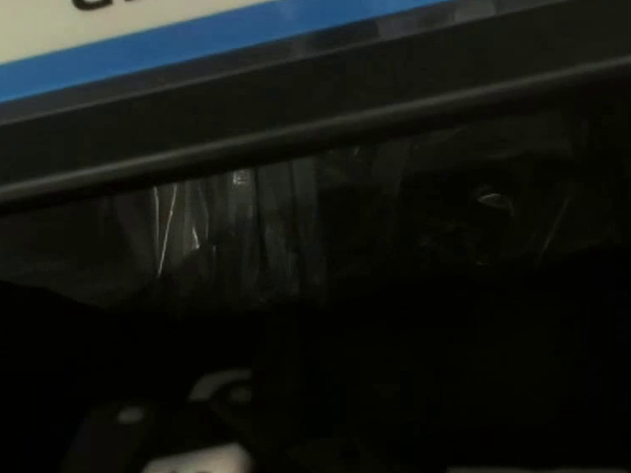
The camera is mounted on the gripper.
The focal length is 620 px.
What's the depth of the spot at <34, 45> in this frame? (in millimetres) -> Somewhere near 168 mm.
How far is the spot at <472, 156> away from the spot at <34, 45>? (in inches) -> It's about 15.8 in.
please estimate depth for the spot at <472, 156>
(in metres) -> The camera is 0.512 m from the spot at <472, 156>.
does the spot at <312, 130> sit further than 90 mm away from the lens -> Yes.
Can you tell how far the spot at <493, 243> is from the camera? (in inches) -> Close to 20.0 in.
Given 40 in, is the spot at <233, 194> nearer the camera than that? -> Yes.
